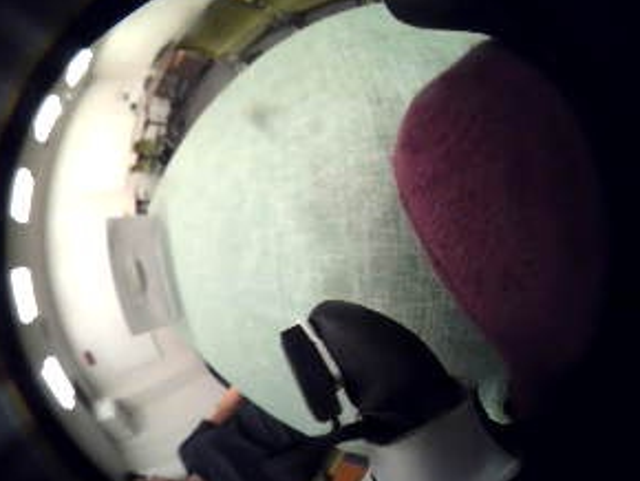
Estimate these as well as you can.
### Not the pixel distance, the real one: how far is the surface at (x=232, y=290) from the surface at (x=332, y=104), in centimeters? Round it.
21 centimeters

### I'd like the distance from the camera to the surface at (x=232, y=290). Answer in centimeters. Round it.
18 centimeters

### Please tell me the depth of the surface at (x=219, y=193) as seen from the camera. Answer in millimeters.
172 millimeters

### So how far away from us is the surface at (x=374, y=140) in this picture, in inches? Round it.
4 inches

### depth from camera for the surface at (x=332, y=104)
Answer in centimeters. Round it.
10 centimeters

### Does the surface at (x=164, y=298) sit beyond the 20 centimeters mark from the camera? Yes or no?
Yes

